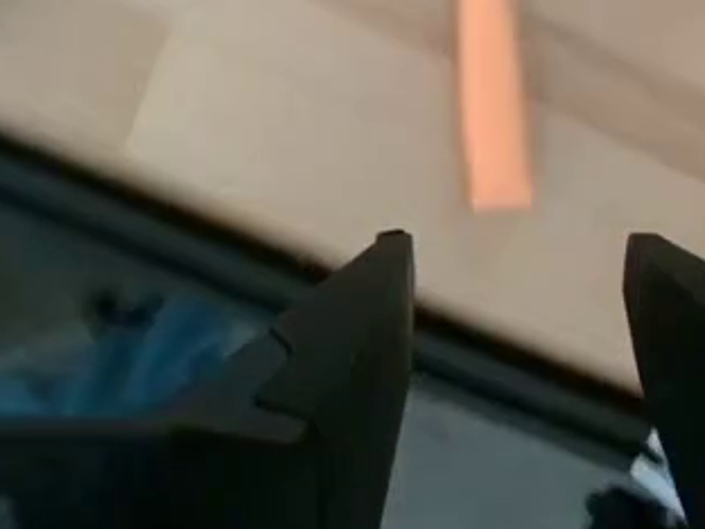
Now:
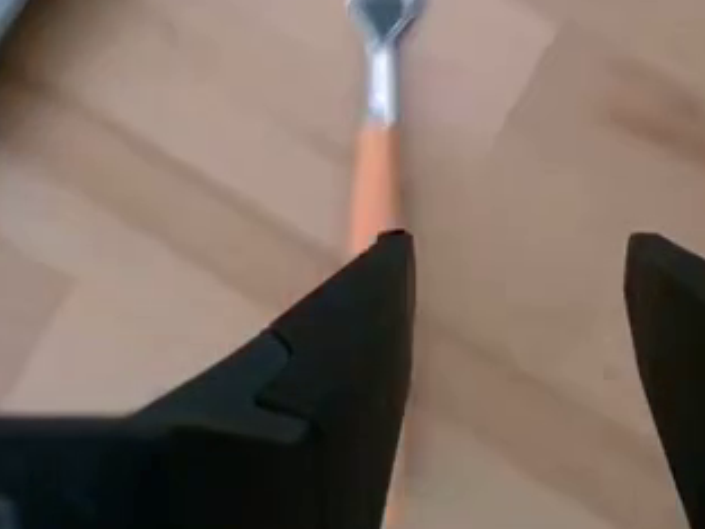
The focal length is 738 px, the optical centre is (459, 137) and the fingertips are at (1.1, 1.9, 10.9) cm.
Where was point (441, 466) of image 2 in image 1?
[562, 150]
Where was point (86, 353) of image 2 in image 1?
[201, 90]
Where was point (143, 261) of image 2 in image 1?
out of view
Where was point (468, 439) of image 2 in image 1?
[587, 129]
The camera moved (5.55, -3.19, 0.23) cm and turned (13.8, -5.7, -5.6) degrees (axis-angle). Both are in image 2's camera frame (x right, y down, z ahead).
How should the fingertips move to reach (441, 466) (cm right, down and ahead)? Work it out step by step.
Match in image 1: (562, 150)
Lens distortion: small
Corrected for the turn = (562, 150) rotated by (-13.8, 5.7, 5.6) degrees = (633, 349)
Shift in x = 633 - 441 = 192 px
Pixels from centre = 633 - 459 = 174 px
Depth = (focal length * move right - pixels from centre * move ahead) / shift = (738 * 5.55 - 174 * 0.23) / 192 = (4095.9 - 40.02) / 192 = 4055.88 / 192 = 21.1 cm
Right of the camera = (x - centre x) * depth / focal length = (441 - 459) * 21.1 / 738 = -0.5 cm
Down from the camera = (y - centre y) * depth / focal length = (466 - 137) * 21.1 / 738 = 9.4 cm
From the fingertips = (right, down, depth) - fingertips = (-0.5, 9.4, 21.1) - (1.1, 1.9, 10.9) = (-1.6, 7.5, 10.2) cm
Is that point where the fingertips would close? no
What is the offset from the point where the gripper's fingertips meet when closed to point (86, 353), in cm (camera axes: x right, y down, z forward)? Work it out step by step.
Match in image 1: (201, 90)
Lens distortion: small
Corrected for the turn = (201, 90) rotated by (-13.8, 5.7, 5.6) degrees = (276, 247)
Shift in x = 276 - 86 = 190 px
Pixels from centre = 276 - 459 = -183 px
Depth = (focal length * move right - pixels from centre * move ahead) / shift = (738 * 5.55 - (-183) * 0.23) / 190 = (4095.9 - (-42.09)) / 190 = 4137.99 / 190 = 21.8 cm
Right of the camera = (x - centre x) * depth / focal length = (86 - 459) * 21.8 / 738 = -11.0 cm
Down from the camera = (y - centre y) * depth / focal length = (353 - 137) * 21.8 / 738 = 6.4 cm
From the fingertips = (right, down, depth) - fingertips = (-11.0, 6.4, 21.8) - (1.1, 1.9, 10.9) = (-12.1, 4.5, 10.9) cm
Is that point where the fingertips would close? no
